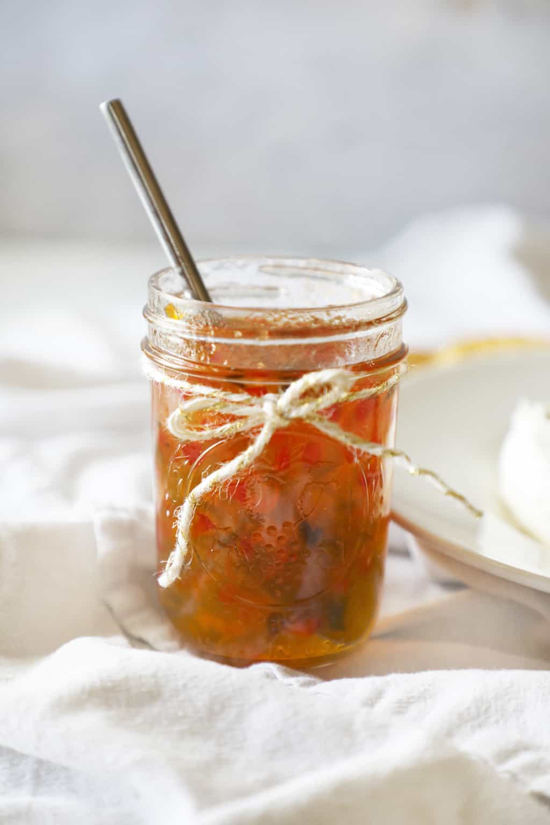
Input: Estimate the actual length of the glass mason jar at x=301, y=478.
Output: 10.8 cm
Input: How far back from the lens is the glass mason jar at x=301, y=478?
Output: 35.1 cm
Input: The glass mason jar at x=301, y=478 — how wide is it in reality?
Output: 6.3 cm
